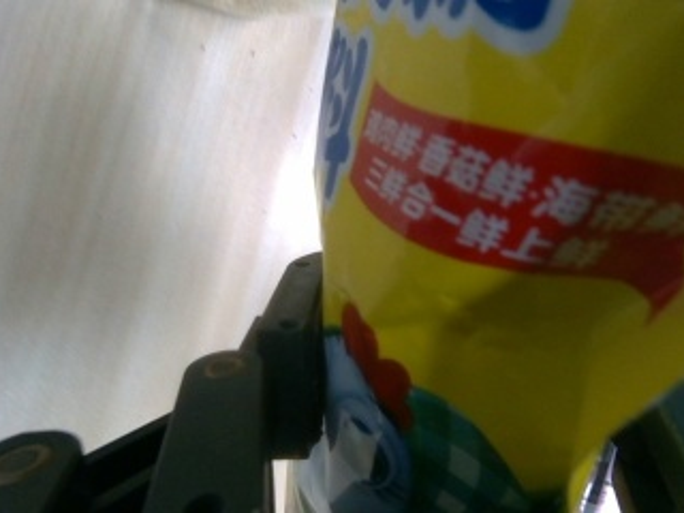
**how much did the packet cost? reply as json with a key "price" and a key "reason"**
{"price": null, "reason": "can't tell, no price is visible in the photo"}

**Estimate the camera's range to the spot at pixel (80, 63). Tell me briefly.**
The depth of the spot at pixel (80, 63) is 14.8 cm.

**Okay, the spot at pixel (52, 263) versus the yellow bag near (556, 212): which one's closer to the camera? Use a full sentence.**
Comparing how far the spot at pixel (52, 263) and the yellow bag near (556, 212) are from the camera, the nearer is the yellow bag near (556, 212).

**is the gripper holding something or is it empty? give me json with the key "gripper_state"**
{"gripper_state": "holding something"}

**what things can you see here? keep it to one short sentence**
a yellow packet with a red banner and chinese text, black gripper parts, and a pale wood-grain surface.

**Which is at less depth: the spot at pixel (300, 428) or the spot at pixel (11, 351)? Use a full sentence.**
From the camera's viewpoint, the closer of the spot at pixel (300, 428) and the spot at pixel (11, 351) is the spot at pixel (300, 428).

